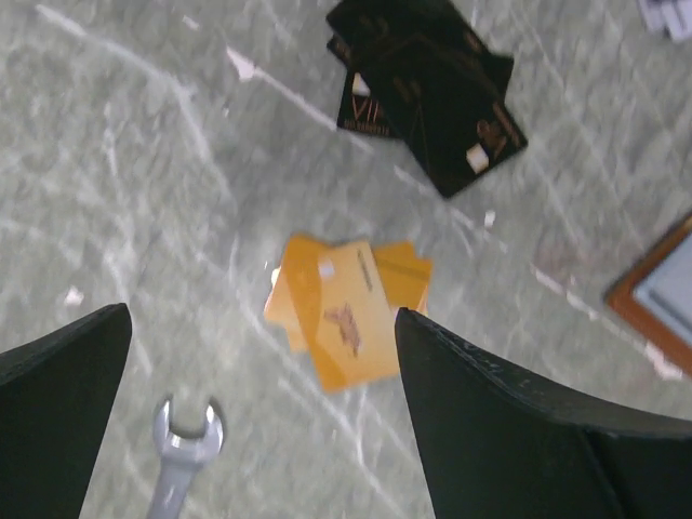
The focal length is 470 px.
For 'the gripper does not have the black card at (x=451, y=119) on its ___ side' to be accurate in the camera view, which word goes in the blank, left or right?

left

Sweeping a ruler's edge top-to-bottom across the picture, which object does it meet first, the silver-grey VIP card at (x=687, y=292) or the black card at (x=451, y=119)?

the black card

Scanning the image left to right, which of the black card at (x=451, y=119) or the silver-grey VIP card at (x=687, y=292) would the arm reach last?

the silver-grey VIP card

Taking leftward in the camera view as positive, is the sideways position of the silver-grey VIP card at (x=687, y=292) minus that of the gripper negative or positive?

negative

